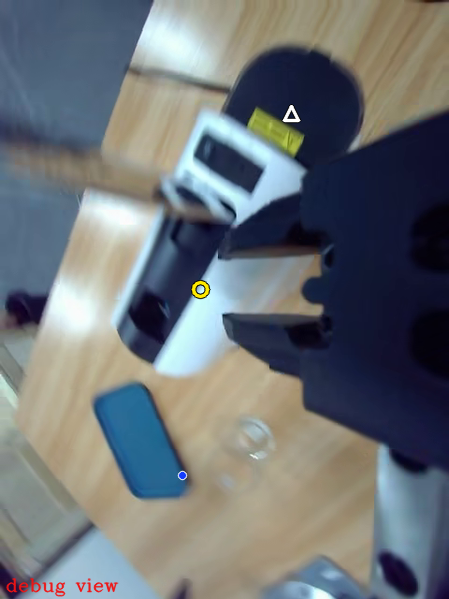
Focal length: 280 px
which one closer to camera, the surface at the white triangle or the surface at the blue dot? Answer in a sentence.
Of the surface at the white triangle and the surface at the blue dot, the one in front from the camera's view is the surface at the white triangle.
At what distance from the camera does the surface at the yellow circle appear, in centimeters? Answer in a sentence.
The surface at the yellow circle has a depth from the camera of 19.9 cm.
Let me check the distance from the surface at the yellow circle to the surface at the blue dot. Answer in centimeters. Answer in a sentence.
The direct distance between the surface at the yellow circle and the surface at the blue dot works out to 47.9 cm.
